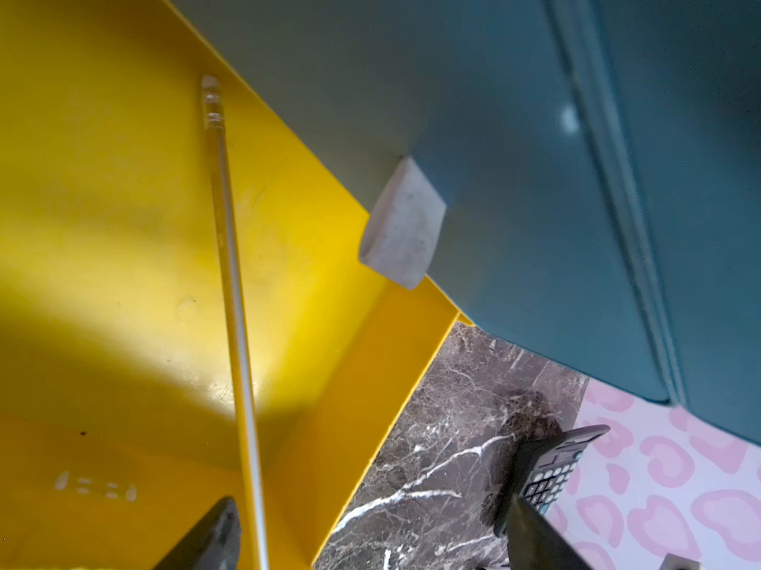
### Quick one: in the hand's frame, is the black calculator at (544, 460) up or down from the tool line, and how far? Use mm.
Down 210mm

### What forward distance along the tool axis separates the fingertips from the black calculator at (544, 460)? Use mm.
Approx. 210mm

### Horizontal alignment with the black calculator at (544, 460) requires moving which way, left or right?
Right

